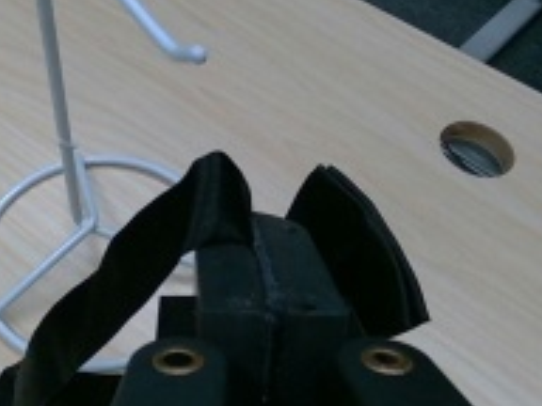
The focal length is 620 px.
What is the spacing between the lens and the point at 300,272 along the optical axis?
91 millimetres

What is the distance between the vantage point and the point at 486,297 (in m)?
0.36

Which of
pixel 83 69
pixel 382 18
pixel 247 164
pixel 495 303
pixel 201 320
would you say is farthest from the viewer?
pixel 382 18

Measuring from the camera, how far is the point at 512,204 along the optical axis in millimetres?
402

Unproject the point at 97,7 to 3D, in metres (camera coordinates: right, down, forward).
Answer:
(-0.134, -0.151, 0.462)

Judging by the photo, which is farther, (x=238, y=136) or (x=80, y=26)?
(x=80, y=26)

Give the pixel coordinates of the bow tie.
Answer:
(258, 260)

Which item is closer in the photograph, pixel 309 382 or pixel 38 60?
pixel 309 382

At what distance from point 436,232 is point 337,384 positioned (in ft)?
1.05

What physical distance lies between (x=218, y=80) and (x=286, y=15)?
9.3 cm

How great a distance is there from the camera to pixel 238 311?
0.259 feet

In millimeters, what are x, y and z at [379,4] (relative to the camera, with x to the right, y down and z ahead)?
(254, -478, 1540)

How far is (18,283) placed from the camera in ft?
0.98

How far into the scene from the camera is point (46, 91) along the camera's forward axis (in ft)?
1.32

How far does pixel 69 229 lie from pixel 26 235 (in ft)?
0.08

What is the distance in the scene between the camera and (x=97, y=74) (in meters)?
0.42

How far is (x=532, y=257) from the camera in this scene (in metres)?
0.38
